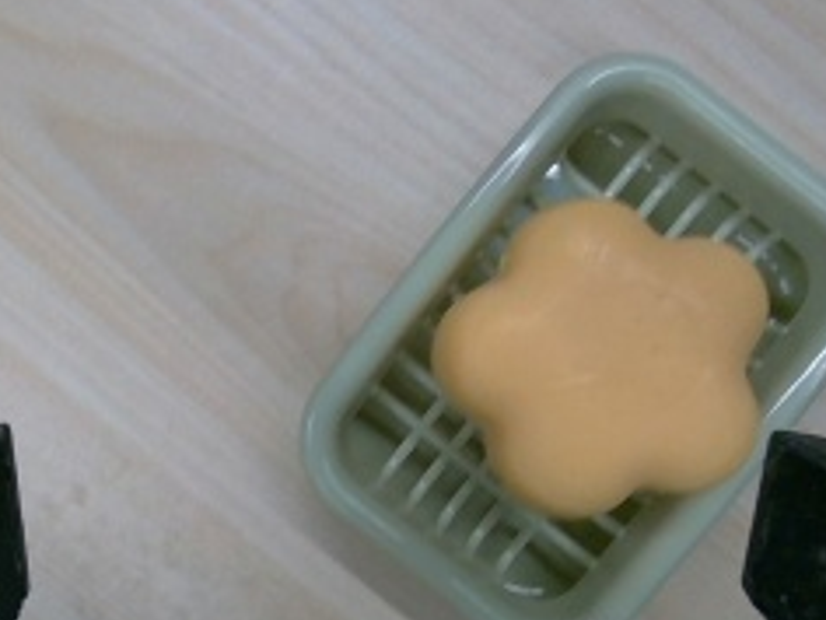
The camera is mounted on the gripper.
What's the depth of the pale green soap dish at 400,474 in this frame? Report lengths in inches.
7.5 inches
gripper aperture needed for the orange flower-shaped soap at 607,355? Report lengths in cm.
6.2 centimeters
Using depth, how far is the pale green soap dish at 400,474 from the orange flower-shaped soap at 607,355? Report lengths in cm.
6.3 centimeters
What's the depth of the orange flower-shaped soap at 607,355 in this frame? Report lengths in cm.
14.7 centimeters
